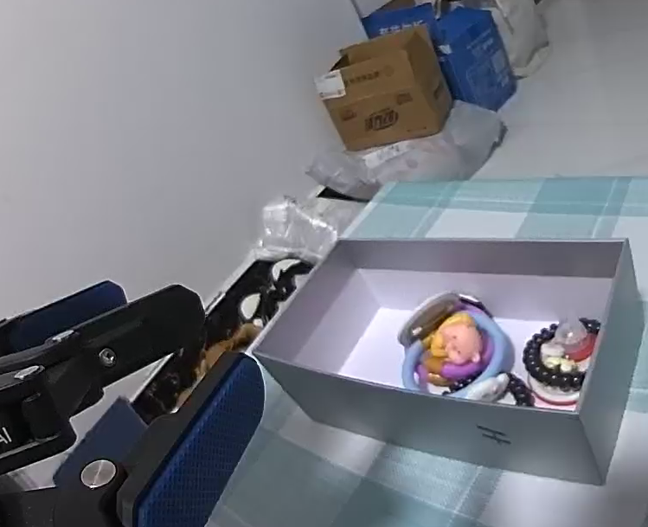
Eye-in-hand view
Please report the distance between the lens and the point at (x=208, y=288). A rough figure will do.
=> 123 cm.
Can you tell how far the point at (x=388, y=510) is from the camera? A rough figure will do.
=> 25 cm.
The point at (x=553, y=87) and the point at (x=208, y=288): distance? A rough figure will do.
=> 110 cm.
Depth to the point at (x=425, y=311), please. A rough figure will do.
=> 30 cm.
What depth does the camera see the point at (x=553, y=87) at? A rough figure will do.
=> 138 cm.
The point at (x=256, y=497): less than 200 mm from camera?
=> No.
